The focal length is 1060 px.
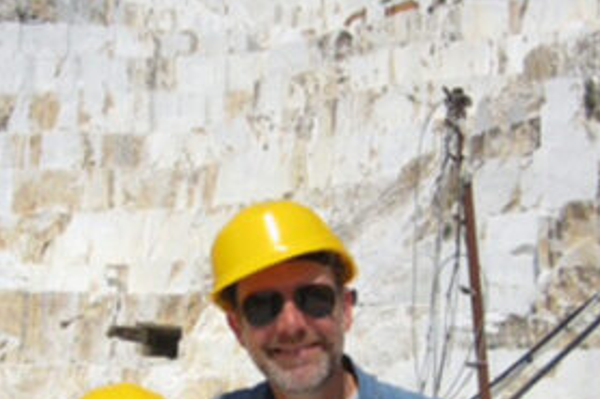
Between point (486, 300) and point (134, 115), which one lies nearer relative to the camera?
point (486, 300)

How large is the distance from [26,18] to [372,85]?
16.1 meters

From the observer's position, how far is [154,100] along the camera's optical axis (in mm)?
27335

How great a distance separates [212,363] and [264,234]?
17.0 metres

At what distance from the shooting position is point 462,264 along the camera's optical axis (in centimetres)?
1589

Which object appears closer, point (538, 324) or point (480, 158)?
point (538, 324)

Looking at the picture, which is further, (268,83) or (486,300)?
(268,83)

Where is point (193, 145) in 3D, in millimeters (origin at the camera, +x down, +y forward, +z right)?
(-1317, 25656, -2611)

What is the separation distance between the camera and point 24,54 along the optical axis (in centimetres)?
2958

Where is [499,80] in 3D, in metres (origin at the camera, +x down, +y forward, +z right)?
(-2.42, 21.94, 4.06)

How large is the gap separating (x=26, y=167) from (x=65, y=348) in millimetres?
6204

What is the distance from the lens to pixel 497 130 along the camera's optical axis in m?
19.0

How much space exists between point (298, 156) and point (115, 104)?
21.9ft

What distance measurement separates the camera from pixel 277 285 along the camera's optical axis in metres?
2.61

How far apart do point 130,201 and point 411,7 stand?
9.43 metres

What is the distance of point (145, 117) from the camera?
2720 cm

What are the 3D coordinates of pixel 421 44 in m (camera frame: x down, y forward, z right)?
(-3.57, 24.56, 2.79)

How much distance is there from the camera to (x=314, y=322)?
2582 millimetres

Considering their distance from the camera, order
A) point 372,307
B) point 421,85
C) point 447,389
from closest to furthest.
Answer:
1. point 447,389
2. point 372,307
3. point 421,85

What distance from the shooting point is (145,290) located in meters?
23.1

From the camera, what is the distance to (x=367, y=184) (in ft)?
68.5

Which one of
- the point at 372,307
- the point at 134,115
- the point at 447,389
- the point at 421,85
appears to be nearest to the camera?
the point at 447,389

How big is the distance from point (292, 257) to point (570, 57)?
721 inches
